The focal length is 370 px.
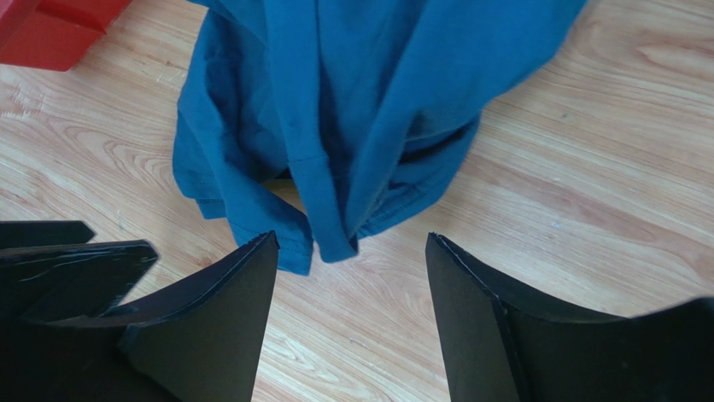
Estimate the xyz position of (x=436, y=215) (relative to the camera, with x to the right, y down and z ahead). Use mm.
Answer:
(52, 9, 241)

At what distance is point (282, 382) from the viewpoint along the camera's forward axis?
0.289 metres

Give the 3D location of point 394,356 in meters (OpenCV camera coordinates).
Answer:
(0.026, 0.111, 0.262)

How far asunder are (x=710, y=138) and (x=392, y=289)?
0.199m

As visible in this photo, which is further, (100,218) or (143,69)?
(100,218)

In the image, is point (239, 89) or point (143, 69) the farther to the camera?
point (143, 69)

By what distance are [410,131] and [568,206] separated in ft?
0.434

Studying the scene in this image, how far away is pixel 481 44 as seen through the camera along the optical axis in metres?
0.134

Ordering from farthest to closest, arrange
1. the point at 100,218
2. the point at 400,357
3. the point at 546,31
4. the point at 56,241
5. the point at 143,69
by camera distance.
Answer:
the point at 100,218
the point at 143,69
the point at 400,357
the point at 56,241
the point at 546,31

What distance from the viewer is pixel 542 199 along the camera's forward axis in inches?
8.82

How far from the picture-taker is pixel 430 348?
10.01 inches

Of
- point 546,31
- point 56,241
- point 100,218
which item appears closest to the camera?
point 546,31

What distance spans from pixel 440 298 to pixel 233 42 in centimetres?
19.3

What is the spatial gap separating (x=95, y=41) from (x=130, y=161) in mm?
98

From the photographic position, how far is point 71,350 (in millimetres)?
46

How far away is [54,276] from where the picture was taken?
0.141m

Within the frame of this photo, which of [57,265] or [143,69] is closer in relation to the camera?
[57,265]

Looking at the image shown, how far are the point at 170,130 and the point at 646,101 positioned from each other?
1.040 feet

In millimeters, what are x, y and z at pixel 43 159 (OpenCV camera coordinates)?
(-279, -37, 321)

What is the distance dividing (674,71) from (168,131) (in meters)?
0.331

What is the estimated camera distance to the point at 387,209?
0.235 metres

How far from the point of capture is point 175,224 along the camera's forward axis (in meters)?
0.295

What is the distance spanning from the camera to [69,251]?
0.146 metres
